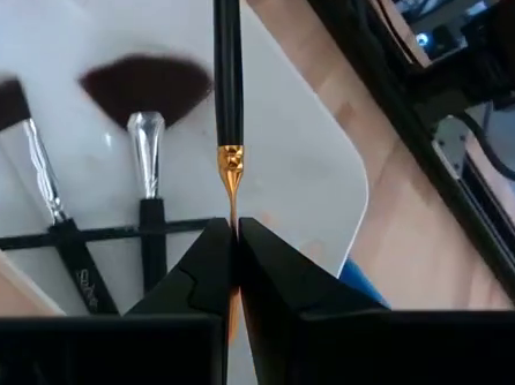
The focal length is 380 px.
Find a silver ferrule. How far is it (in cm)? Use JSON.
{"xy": [146, 125], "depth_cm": 20.0}
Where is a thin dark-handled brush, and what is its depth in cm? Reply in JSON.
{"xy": [0, 98], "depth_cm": 16.9}
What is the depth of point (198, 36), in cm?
18.7
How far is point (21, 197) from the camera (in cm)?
16.4
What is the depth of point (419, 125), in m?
0.375
